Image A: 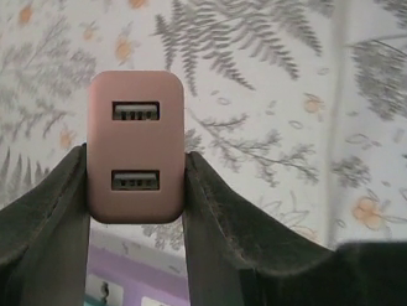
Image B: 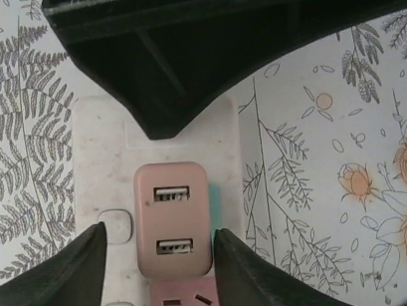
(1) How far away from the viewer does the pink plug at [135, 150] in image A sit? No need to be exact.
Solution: 12 cm.
